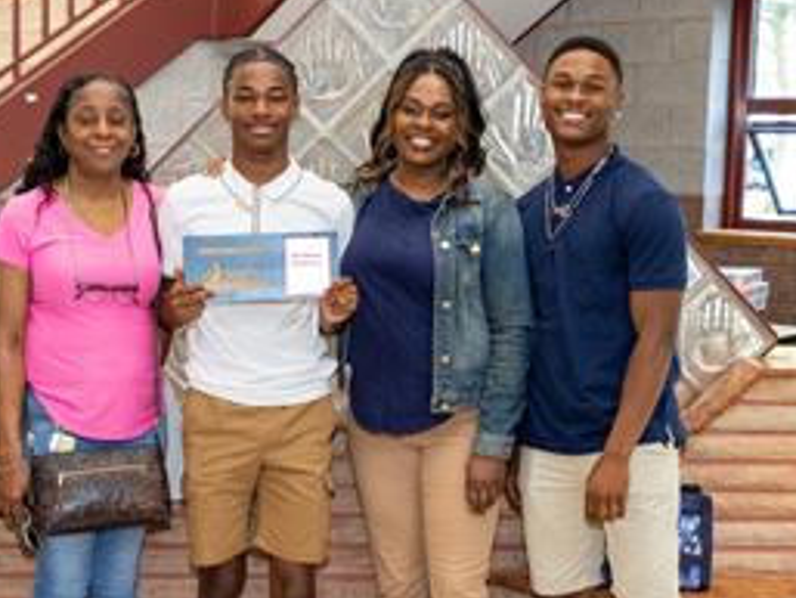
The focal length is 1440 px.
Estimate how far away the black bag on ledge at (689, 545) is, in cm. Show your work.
Opposite edges: (603, 565), (713, 565)
True size ≈ 22.6 cm
Size in the image = 713 - 603 = 110 px
Depth = focal length · true size / size in the image = 1440 · 22.6 / 110 = 295.9 cm
